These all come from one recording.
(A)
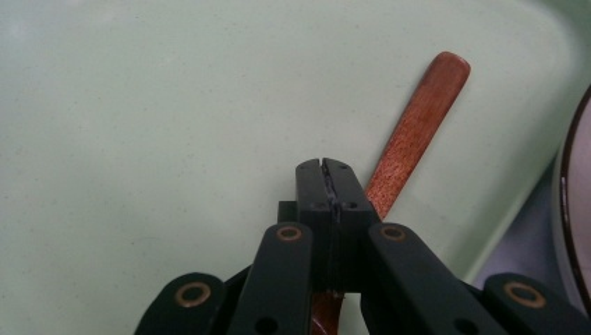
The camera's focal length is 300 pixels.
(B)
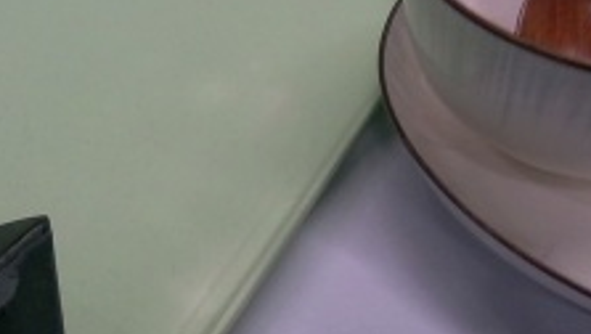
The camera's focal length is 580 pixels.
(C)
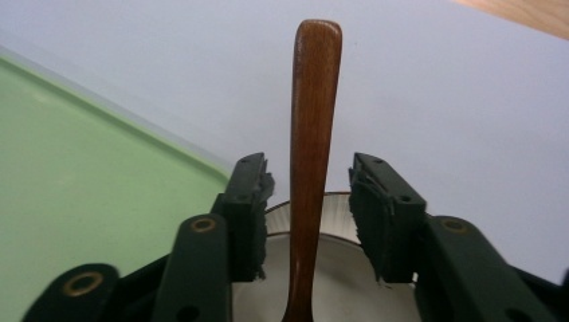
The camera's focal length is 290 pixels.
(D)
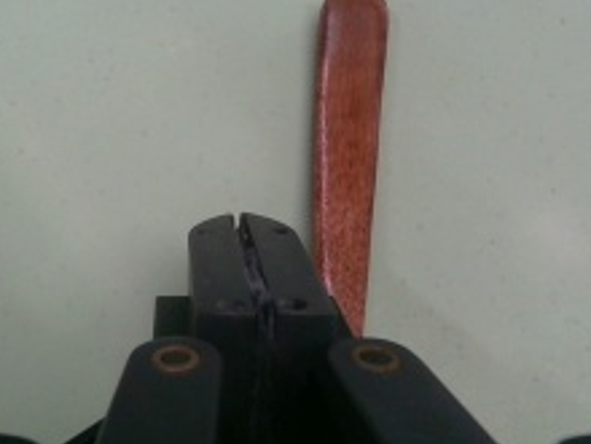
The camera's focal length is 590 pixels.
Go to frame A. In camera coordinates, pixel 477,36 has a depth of 14cm.
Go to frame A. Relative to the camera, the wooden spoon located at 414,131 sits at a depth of 12cm.
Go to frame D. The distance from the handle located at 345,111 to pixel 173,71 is 4cm.
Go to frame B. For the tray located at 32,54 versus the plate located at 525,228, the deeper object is the tray.
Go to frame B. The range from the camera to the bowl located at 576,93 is 12cm.
